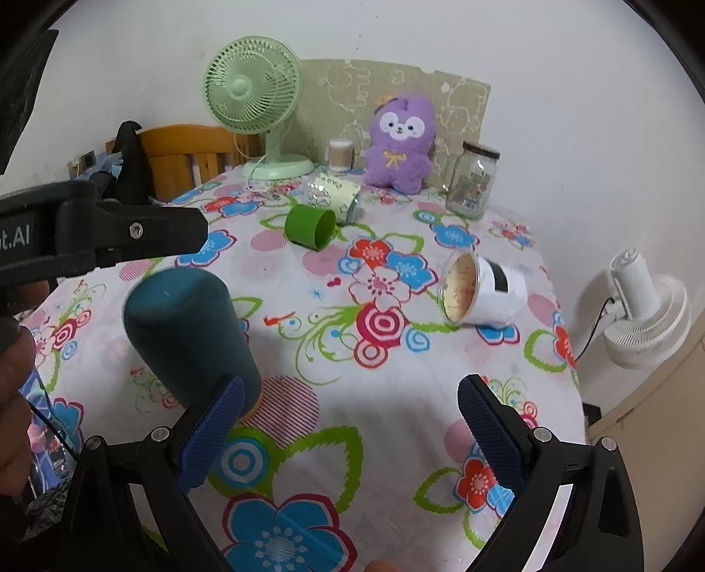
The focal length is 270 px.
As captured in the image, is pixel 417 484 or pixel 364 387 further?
pixel 364 387

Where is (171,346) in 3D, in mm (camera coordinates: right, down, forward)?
(-81, 21, 102)

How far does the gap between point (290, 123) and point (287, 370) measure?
2.117 feet

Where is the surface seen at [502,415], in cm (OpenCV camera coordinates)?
(5.4, 4.0, 7.9)

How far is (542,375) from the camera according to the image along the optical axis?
0.219m

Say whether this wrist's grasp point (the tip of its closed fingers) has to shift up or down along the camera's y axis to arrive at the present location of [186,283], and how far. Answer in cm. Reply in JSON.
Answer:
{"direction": "up", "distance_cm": 4.5}

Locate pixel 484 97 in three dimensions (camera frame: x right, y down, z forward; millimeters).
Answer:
(287, -436, 402)

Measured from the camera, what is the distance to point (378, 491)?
146 mm

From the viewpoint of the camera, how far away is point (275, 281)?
11.28 inches

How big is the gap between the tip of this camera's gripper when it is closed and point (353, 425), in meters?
0.075

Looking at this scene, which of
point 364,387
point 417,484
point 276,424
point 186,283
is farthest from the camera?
point 364,387

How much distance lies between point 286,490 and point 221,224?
36.9 centimetres

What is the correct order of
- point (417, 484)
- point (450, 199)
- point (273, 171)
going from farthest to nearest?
1. point (273, 171)
2. point (450, 199)
3. point (417, 484)

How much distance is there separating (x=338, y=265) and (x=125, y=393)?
26.7 cm

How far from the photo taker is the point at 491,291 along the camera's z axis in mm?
218

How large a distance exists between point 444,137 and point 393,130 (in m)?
0.134

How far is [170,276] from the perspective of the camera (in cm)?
11.8

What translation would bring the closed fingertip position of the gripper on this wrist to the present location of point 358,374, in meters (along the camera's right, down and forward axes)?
(0.006, 0.023, 0.084)

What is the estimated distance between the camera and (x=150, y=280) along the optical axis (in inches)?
4.49

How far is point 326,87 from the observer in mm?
498

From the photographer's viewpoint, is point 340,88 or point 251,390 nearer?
point 251,390

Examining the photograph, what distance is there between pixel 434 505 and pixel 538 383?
0.159m

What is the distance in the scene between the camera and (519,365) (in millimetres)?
228

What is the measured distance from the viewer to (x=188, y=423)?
0.072 m

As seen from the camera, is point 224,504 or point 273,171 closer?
point 224,504

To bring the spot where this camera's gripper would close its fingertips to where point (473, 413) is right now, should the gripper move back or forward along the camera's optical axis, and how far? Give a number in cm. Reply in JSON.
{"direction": "back", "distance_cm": 3.3}

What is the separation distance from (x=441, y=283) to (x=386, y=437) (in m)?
0.189
